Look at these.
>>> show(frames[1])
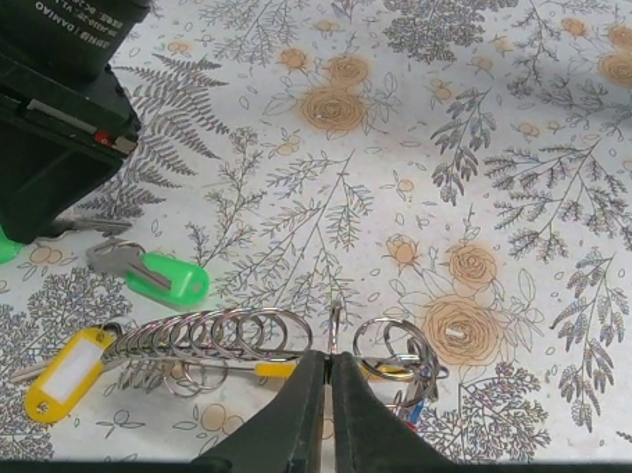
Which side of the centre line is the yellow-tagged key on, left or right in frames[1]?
left
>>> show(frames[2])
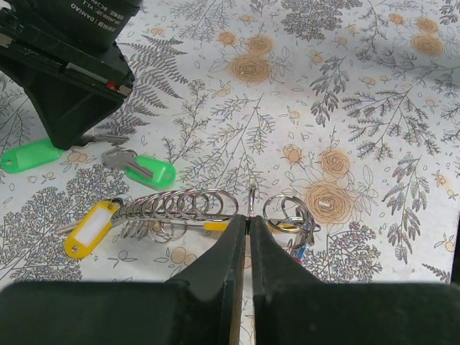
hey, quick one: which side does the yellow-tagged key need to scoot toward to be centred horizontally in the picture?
right
